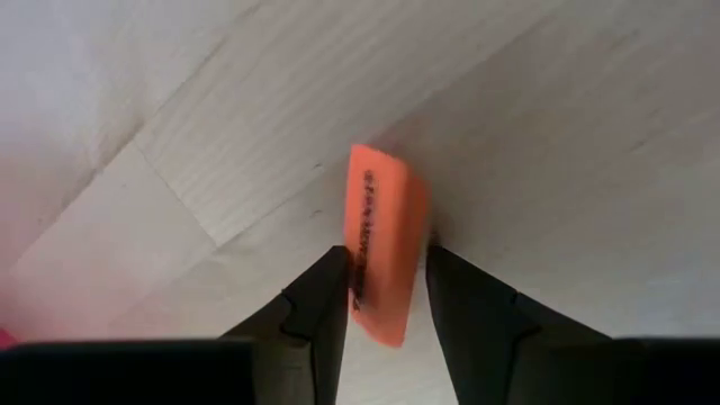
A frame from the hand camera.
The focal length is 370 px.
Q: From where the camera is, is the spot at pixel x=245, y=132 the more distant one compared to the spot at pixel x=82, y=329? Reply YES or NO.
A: NO
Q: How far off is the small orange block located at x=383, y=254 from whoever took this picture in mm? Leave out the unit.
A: 97
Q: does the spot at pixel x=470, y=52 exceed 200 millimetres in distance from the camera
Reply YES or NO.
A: NO
